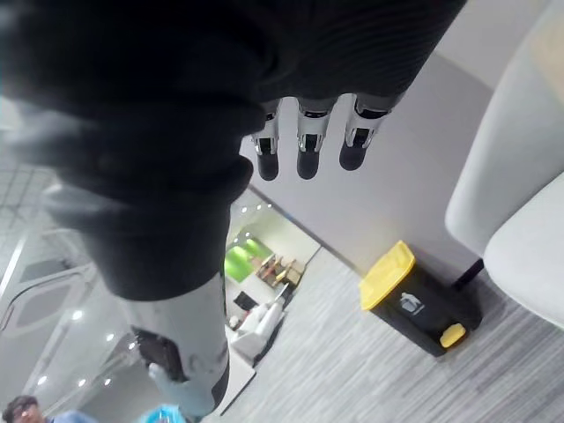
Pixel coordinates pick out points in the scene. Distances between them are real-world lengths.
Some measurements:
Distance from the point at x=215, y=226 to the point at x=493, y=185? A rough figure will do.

Approximately 101 centimetres

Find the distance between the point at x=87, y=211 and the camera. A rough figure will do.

Approximately 6 centimetres

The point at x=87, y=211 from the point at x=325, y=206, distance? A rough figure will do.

Approximately 154 centimetres

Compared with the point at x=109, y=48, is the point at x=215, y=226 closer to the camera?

No

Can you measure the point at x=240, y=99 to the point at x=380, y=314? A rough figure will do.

Approximately 135 centimetres

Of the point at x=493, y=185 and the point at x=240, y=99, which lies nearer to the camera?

The point at x=240, y=99

